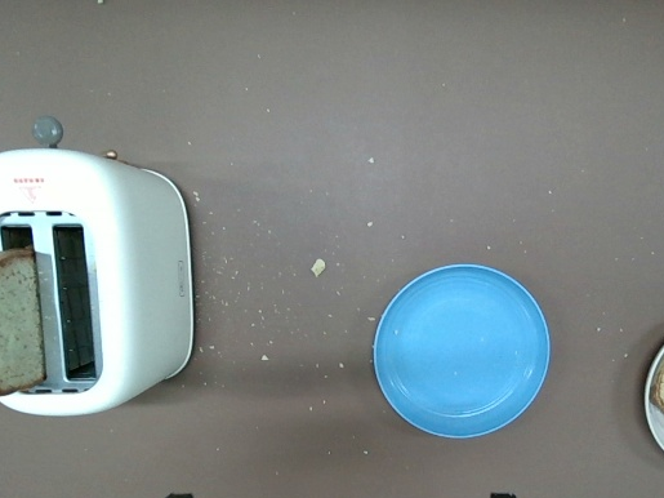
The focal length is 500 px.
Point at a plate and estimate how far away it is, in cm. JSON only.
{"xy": [462, 342], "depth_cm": 57.8}
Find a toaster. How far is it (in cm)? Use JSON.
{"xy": [103, 219], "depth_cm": 40.0}
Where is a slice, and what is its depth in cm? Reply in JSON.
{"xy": [0, 315], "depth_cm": 36.5}
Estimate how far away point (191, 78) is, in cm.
53.7
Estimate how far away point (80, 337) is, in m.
0.423
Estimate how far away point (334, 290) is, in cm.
57.1
